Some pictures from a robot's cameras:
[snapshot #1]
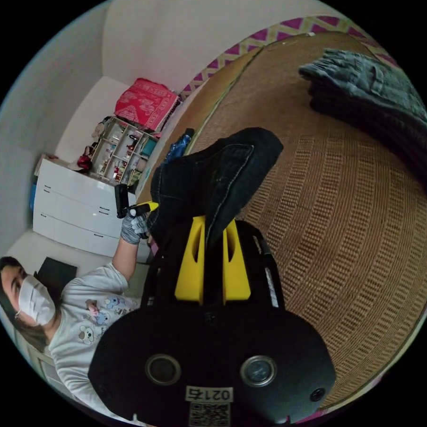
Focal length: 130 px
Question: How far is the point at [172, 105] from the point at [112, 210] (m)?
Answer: 2.56 m.

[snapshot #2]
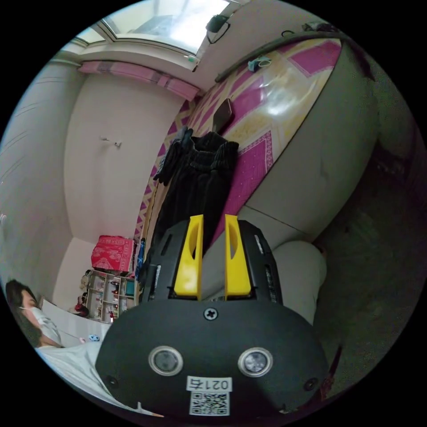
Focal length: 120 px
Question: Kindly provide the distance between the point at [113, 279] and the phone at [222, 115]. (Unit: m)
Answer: 4.08 m.

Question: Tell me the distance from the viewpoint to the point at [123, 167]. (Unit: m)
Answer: 2.17 m.

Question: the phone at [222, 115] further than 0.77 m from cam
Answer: No.

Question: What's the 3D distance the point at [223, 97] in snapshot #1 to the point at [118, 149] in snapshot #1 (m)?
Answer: 2.91 m.

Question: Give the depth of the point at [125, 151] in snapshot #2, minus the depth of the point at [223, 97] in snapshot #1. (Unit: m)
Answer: 1.27 m.

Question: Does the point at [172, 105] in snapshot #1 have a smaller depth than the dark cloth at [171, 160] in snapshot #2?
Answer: No.

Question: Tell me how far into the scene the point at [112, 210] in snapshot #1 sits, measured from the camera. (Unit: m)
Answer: 2.26 m.

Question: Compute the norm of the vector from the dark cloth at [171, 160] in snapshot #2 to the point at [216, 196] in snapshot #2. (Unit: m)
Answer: 0.61 m.

